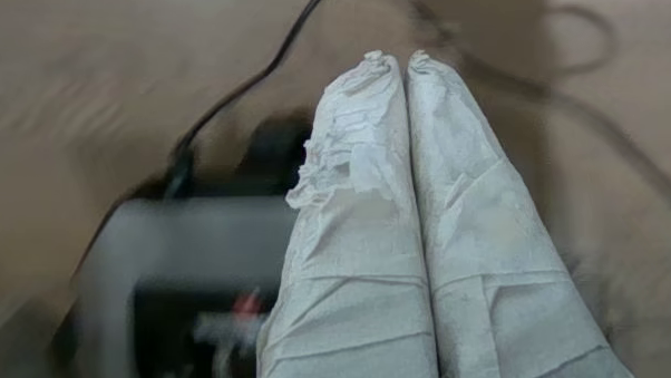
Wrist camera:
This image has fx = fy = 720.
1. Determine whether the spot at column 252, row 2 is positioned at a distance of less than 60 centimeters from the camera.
No
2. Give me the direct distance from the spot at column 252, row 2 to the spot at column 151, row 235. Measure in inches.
About 12.2 inches
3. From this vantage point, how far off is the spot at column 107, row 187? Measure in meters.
About 1.030 meters
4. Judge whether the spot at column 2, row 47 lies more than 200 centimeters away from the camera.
No
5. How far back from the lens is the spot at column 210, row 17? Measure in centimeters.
About 87.2 centimeters
